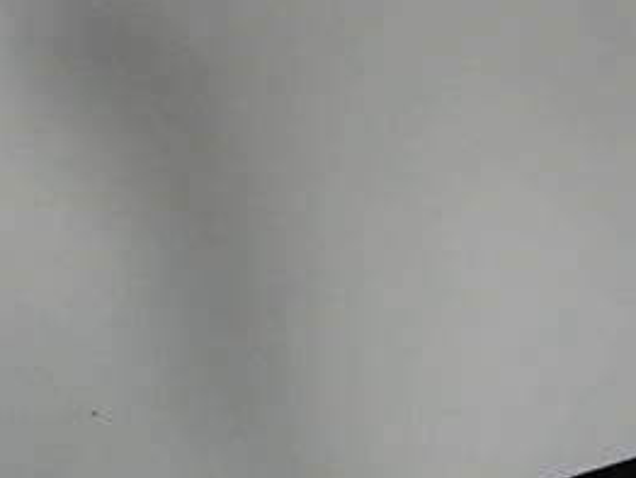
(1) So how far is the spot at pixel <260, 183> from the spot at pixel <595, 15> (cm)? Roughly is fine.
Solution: 10 cm
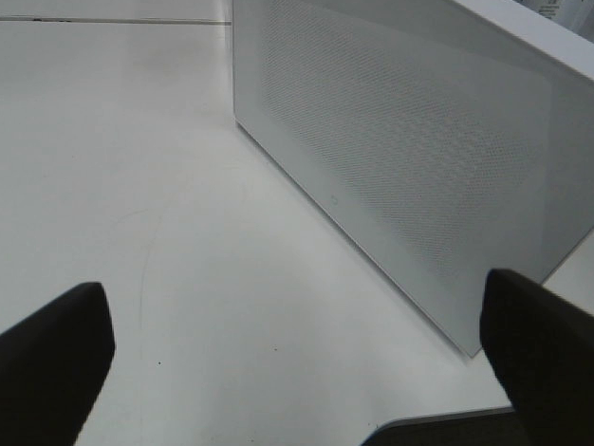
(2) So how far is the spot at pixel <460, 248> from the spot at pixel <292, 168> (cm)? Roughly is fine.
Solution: 21 cm
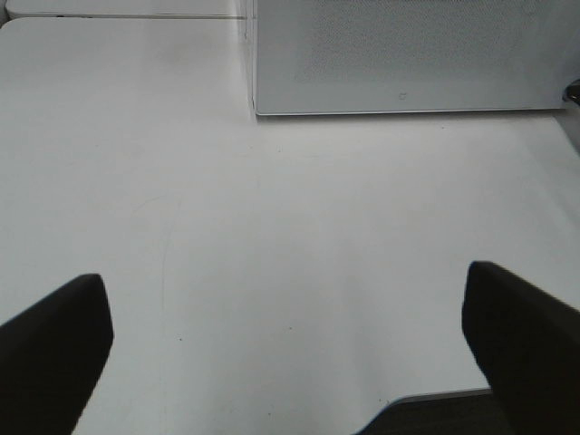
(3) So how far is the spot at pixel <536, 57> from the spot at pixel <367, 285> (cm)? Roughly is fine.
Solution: 33 cm
